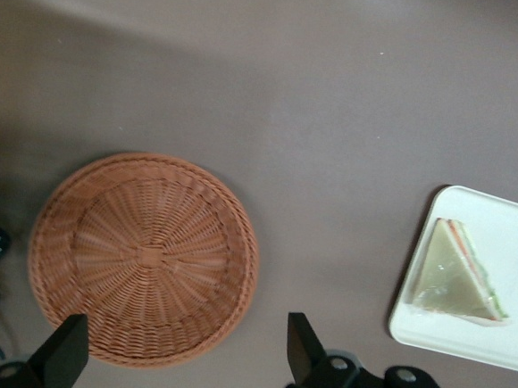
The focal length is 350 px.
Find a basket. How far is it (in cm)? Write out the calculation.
Pixel: (143, 245)
Edges: (55, 190), (232, 328)
Size in the image = √((232 - 55)² + (328 - 190)²) = 224 px
Actual size ≈ 29.5 cm
Depth = focal length × actual size / size in the image = 350 × 29.5 / 224 = 46.1 cm
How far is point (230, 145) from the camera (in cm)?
49.6
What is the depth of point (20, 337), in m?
0.502
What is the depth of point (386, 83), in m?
0.505
